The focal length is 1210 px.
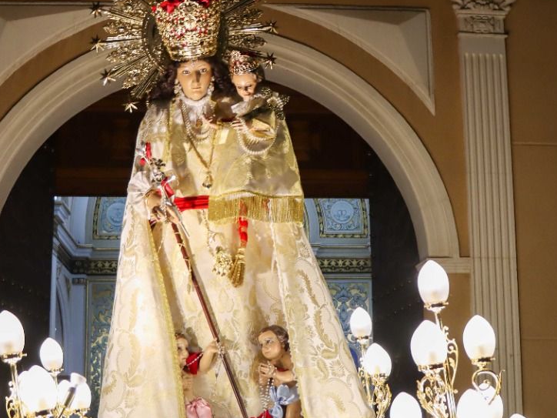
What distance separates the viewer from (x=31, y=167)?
31.2ft

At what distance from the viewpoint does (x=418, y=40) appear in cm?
890

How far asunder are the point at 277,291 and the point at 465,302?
10.7ft

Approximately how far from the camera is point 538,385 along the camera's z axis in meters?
8.32

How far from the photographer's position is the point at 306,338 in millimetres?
5245

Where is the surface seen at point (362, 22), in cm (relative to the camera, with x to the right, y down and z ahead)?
(61, -135, 891)

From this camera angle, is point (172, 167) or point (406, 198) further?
point (406, 198)

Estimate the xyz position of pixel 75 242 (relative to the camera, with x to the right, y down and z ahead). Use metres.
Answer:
(-2.59, 0.42, 15.40)

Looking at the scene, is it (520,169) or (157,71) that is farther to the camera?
(520,169)

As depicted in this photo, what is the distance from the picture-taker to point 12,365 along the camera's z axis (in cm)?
436

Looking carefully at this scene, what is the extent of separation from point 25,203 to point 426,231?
310 centimetres

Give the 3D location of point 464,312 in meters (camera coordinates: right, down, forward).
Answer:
(1.30, 0.73, 8.42)

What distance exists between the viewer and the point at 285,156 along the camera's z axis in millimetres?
5394

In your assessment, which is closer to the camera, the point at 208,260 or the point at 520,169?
the point at 208,260

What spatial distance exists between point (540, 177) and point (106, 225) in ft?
26.8

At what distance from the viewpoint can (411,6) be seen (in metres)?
8.95

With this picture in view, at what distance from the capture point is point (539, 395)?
27.2 feet

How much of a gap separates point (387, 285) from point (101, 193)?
3290 millimetres

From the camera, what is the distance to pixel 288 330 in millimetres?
5313

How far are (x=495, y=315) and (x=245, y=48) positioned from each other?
3.65 metres

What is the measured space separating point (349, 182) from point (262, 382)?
6517 mm
